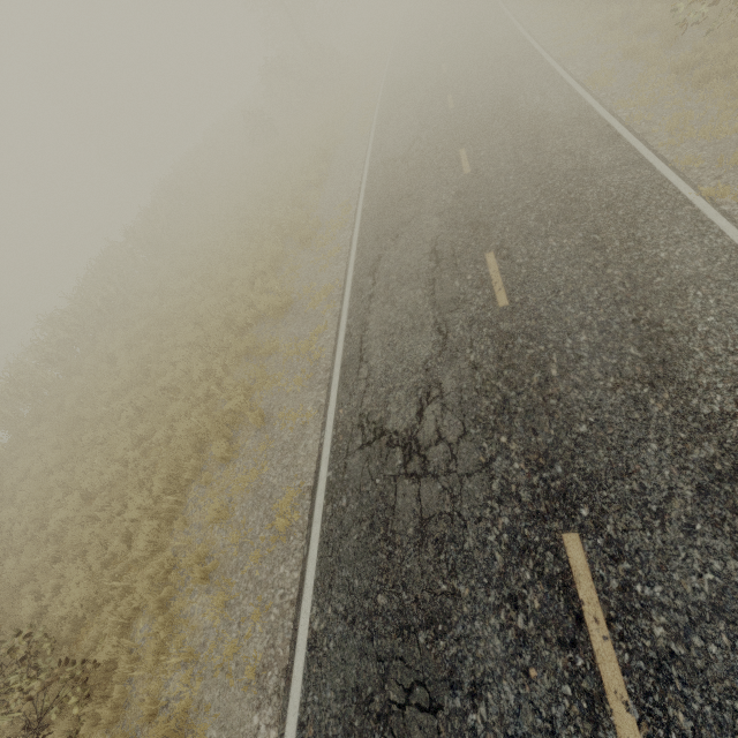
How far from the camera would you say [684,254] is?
6078 mm

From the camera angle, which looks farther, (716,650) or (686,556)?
(686,556)

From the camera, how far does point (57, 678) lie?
5617 mm

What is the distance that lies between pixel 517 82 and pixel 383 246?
898 centimetres

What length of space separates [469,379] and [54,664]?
862 cm

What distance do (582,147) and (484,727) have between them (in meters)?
11.4

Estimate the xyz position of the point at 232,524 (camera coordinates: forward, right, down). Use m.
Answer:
(6.96, -2.58, 2.93)

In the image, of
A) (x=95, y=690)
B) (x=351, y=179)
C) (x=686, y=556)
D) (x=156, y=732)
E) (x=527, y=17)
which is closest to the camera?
(x=686, y=556)

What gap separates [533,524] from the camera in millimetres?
4574

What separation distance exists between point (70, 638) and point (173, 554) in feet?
8.63

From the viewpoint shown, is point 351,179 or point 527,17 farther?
point 527,17

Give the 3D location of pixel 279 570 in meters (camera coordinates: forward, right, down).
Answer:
(5.98, -1.45, 3.26)

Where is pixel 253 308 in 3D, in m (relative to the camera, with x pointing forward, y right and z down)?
(11.33, -3.56, -1.86)

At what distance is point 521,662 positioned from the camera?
3857 millimetres

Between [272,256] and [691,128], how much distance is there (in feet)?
38.2

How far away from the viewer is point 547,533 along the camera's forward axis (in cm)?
445

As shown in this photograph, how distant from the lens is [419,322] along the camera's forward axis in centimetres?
775

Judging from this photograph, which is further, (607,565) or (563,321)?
(563,321)

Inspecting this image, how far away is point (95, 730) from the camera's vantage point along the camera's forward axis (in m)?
5.47

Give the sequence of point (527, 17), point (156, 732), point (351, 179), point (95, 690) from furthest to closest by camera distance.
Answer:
point (527, 17), point (351, 179), point (95, 690), point (156, 732)

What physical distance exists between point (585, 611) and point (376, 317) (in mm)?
6333

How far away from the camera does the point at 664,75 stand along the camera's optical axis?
32.6 feet
